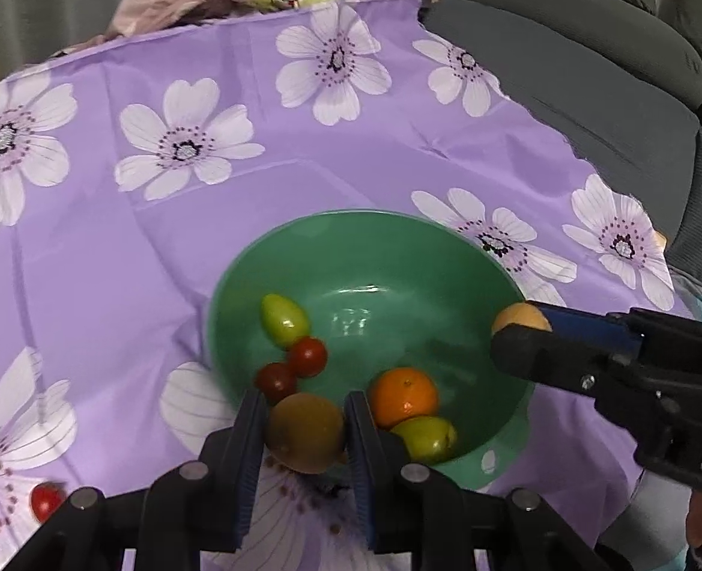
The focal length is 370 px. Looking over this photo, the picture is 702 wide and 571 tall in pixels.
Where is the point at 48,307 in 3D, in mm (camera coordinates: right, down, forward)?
(-299, 17, 275)

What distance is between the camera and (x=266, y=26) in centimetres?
50.8

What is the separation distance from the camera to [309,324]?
10.87 inches

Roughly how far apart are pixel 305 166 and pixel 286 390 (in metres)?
0.350

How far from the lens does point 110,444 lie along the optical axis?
0.635ft

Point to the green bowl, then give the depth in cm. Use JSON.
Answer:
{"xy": [519, 428], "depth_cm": 16.8}

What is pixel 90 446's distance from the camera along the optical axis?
0.613 ft

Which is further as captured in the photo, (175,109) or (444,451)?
(175,109)

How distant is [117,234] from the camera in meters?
0.354

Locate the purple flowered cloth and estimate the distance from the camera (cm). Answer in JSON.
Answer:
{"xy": [69, 254], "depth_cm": 33.0}

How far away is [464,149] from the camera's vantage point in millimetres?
608

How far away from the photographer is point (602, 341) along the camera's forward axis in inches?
4.93

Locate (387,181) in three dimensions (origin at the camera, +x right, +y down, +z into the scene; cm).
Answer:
(5.4, -14.7, 50.6)

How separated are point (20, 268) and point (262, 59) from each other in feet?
1.640

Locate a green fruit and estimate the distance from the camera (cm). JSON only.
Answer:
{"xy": [426, 439], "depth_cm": 18.2}

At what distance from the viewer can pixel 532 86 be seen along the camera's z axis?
22.68 inches

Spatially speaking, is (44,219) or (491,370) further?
(44,219)

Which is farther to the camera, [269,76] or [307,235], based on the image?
[269,76]

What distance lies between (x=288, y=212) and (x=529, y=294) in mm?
284

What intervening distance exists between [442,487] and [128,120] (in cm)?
59.0

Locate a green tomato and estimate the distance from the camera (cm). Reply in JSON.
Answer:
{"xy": [284, 318], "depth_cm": 26.5}

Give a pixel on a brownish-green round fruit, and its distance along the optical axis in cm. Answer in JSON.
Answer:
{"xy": [306, 433], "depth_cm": 9.9}
